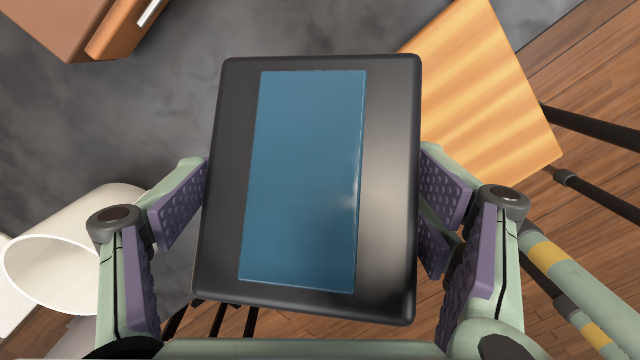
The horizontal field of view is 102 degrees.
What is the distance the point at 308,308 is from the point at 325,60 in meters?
0.11

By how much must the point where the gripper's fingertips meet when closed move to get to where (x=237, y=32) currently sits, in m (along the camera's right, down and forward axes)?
(-0.074, -0.145, 0.123)

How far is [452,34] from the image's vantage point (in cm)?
24.4

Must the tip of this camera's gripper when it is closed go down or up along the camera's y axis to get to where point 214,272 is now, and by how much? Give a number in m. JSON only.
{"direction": "down", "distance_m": 0.039}

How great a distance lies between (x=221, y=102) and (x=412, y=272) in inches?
4.56

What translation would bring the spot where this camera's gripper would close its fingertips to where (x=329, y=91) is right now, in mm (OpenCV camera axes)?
(10, -42, -14)

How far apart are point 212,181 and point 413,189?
0.296 ft

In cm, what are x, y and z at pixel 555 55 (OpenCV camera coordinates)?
(88.6, -46.9, 98.3)

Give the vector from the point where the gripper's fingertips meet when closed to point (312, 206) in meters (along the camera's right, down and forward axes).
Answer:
(0.002, 0.009, -0.020)

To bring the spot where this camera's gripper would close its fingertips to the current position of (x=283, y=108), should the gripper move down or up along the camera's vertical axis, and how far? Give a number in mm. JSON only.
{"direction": "up", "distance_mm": 35}

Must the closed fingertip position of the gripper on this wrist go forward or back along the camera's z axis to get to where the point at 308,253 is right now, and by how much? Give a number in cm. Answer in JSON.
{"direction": "back", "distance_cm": 2.3}

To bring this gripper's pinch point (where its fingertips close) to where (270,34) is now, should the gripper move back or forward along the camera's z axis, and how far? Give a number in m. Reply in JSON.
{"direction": "forward", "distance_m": 0.124}

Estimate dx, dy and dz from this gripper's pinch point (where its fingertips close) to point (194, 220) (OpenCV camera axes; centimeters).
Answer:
(-16.4, 5.3, 22.3)

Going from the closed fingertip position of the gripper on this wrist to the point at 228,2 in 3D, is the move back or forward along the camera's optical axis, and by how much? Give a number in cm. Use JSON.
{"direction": "forward", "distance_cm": 11.1}

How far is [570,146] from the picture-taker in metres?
1.15

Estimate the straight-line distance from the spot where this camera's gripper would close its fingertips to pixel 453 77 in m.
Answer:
0.22

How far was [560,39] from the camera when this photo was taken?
0.96 metres

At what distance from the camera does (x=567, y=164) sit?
1.19m

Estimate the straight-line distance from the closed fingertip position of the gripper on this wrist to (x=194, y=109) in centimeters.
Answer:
21.9

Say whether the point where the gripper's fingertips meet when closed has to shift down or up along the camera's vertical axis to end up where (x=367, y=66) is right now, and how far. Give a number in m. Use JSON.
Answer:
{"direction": "up", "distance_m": 0.054}
